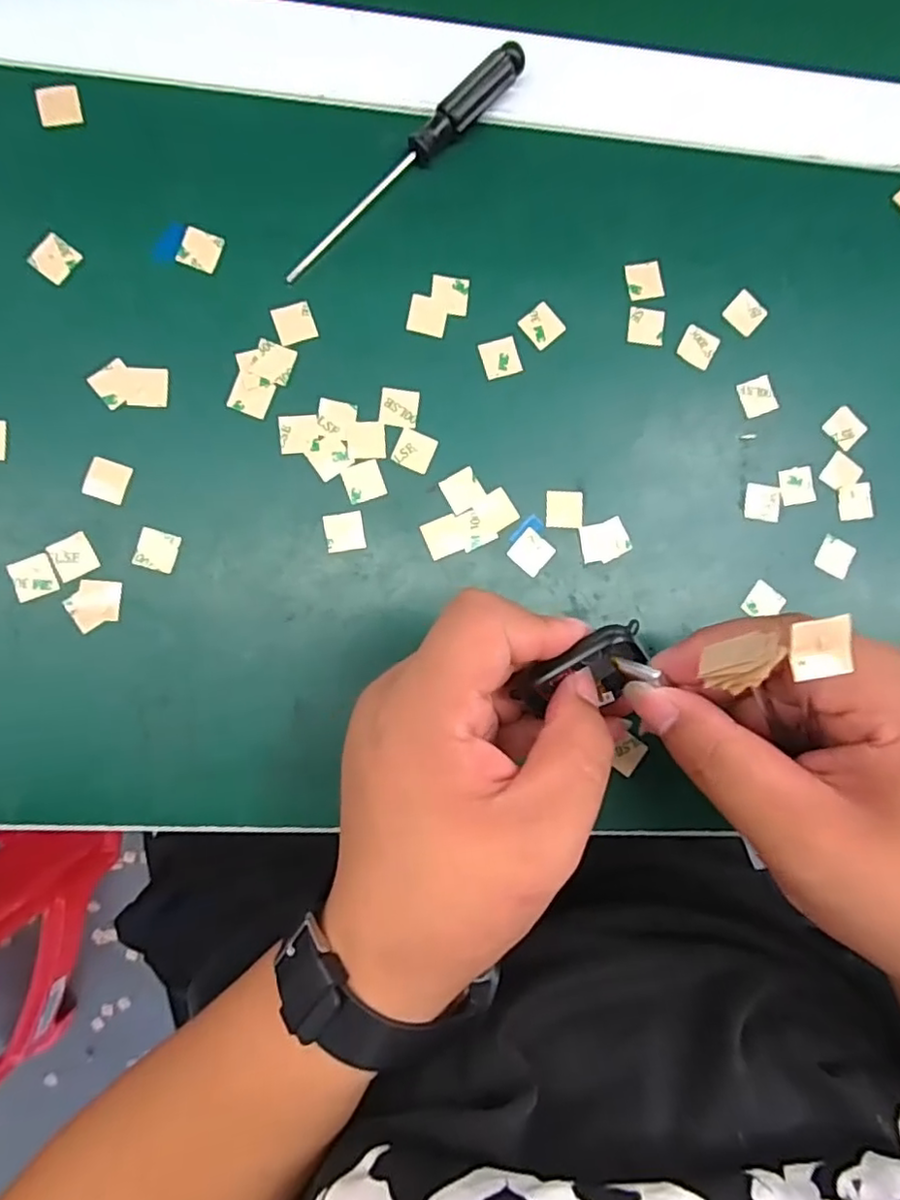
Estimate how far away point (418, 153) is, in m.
0.249
